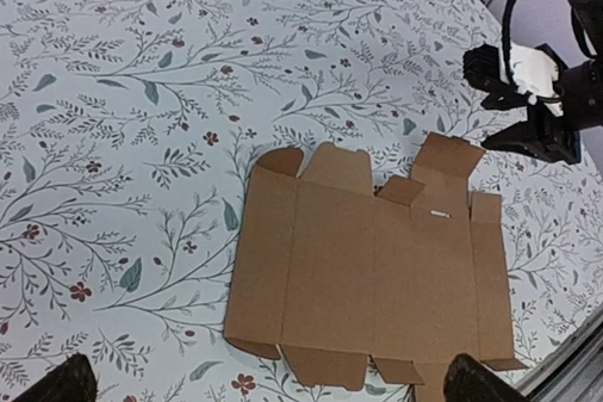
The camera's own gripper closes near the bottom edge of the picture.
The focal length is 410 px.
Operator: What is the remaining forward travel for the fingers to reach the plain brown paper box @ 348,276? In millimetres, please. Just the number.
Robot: 251
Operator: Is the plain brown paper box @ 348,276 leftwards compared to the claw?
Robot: No.
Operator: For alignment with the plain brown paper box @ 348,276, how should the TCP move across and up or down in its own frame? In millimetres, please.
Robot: right by 78, then down by 168
